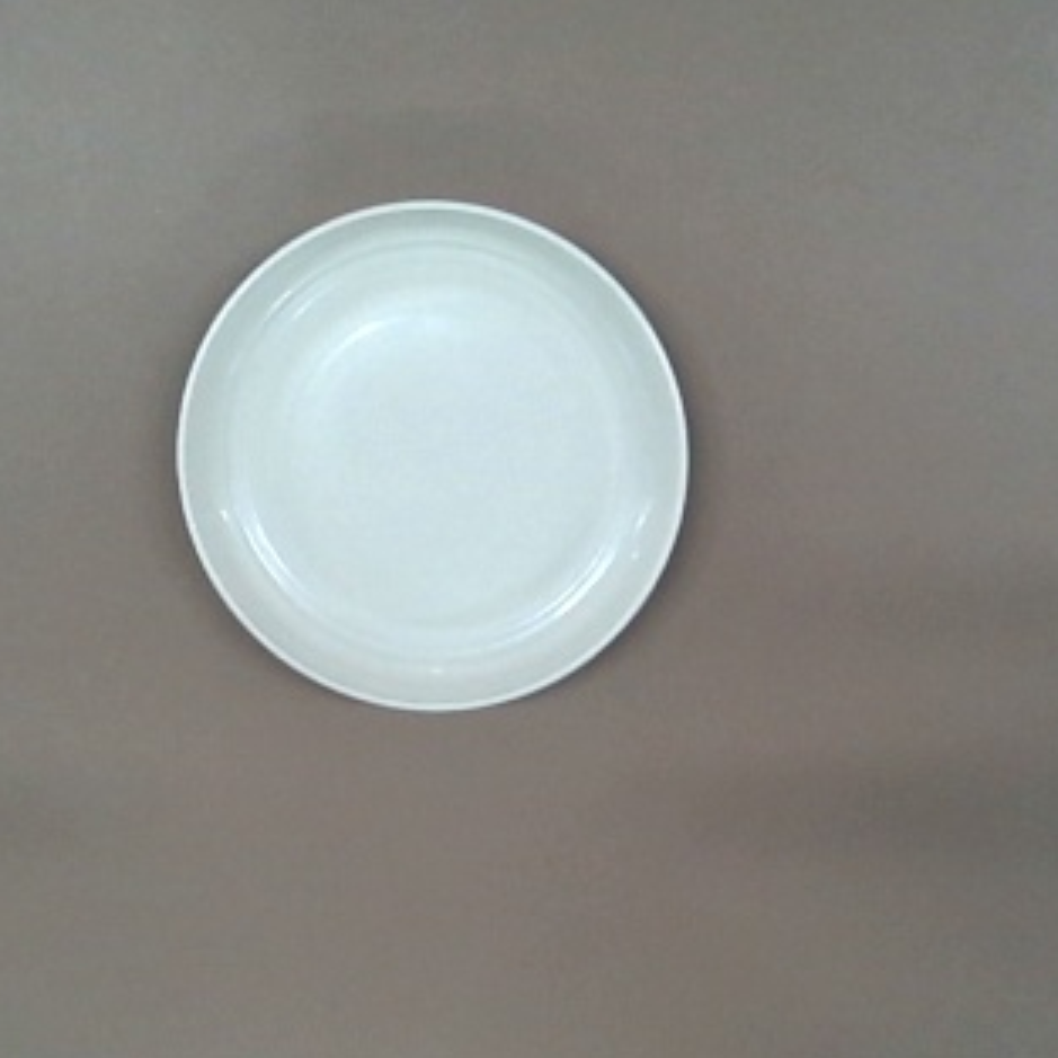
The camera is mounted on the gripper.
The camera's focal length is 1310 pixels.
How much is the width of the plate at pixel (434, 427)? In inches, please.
7.8 in
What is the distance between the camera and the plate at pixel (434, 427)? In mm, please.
523 mm
